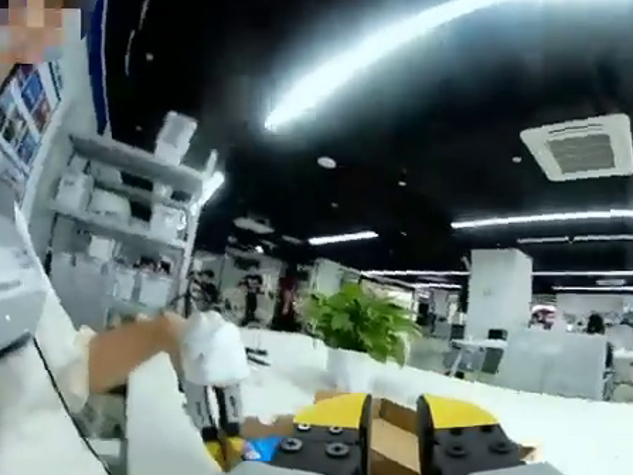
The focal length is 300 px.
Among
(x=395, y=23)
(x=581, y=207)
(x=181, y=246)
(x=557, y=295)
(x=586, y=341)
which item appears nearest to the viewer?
(x=586, y=341)

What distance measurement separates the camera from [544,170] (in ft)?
6.916

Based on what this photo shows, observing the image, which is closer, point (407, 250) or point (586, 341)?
point (586, 341)

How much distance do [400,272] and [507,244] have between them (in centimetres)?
209.7

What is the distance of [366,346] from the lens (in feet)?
2.643

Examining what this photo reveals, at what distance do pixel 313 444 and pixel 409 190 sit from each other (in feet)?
12.662

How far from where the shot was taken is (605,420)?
0.379 metres

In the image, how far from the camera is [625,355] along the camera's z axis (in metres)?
1.279

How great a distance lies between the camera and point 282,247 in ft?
19.605

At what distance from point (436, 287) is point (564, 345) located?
4.466m

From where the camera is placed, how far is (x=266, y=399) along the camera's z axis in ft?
2.162

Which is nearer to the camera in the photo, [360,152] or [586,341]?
[586,341]

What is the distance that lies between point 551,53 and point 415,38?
36.30 inches

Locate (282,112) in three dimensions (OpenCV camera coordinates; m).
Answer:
(-0.386, -1.234, 2.794)

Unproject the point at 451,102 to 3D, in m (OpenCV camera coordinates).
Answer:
(1.017, -1.118, 2.056)

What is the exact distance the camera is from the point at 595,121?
128.9 cm

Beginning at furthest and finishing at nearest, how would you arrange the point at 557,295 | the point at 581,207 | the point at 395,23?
1. the point at 557,295
2. the point at 581,207
3. the point at 395,23

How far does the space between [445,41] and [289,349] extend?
209.7 centimetres

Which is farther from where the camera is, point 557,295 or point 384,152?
point 557,295

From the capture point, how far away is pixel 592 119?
1.300 meters

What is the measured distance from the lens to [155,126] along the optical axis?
121.09 inches

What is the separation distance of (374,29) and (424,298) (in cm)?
458.2

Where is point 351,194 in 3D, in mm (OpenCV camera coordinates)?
(496, -608, 4224)
